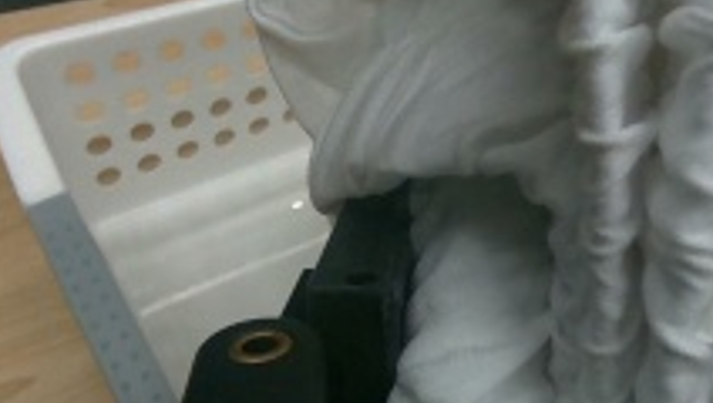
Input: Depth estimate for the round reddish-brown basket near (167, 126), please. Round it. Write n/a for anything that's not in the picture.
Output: n/a
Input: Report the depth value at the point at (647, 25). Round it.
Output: Roughly 0.06 m
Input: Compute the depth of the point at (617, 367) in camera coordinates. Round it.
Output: Roughly 0.07 m
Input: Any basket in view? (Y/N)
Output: Y
